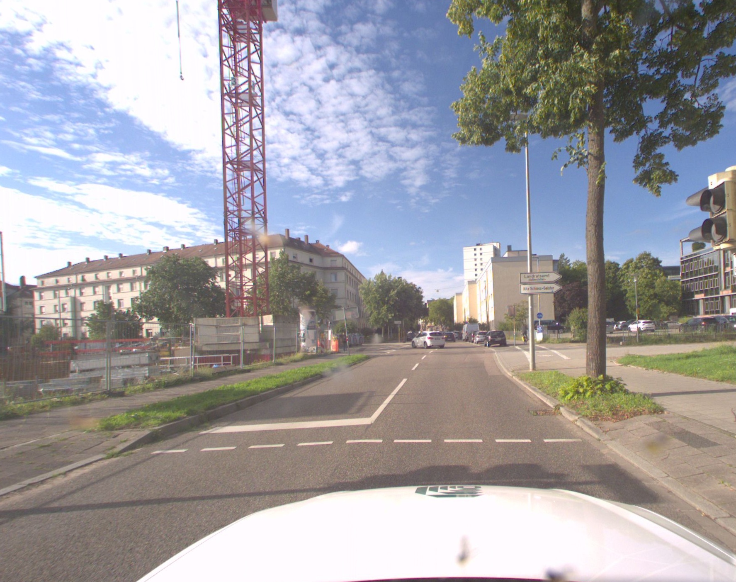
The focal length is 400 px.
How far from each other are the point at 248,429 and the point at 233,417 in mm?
1726

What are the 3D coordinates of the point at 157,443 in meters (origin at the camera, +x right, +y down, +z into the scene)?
(-3.31, 2.46, 7.03)

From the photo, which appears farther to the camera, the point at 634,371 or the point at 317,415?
the point at 634,371

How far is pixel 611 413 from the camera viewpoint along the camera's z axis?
571 cm

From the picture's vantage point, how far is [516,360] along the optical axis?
16841 mm

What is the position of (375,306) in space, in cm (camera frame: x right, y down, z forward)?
(167, 253, 6424)

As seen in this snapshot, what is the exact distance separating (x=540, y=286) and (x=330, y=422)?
29.5ft

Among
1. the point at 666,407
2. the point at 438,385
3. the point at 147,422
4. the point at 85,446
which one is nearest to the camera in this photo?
the point at 666,407

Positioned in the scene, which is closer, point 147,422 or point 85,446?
point 85,446

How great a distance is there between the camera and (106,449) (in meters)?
6.62

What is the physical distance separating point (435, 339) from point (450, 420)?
28187mm

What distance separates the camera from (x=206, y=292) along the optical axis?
44.4 metres

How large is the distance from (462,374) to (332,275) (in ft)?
217

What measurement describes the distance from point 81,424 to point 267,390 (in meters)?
4.35

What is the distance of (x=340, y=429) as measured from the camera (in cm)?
646

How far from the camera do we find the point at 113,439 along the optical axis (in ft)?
22.8

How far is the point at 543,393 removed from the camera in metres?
8.58

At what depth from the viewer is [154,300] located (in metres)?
45.7

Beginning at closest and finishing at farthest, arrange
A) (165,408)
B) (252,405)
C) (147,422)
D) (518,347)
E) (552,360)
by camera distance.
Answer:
1. (147,422)
2. (165,408)
3. (252,405)
4. (552,360)
5. (518,347)

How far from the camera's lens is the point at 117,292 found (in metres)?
89.0

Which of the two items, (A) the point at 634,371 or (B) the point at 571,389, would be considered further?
(A) the point at 634,371

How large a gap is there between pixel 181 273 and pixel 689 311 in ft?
268

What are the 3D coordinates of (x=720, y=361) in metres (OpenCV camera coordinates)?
(10.27, 1.97, 9.95)
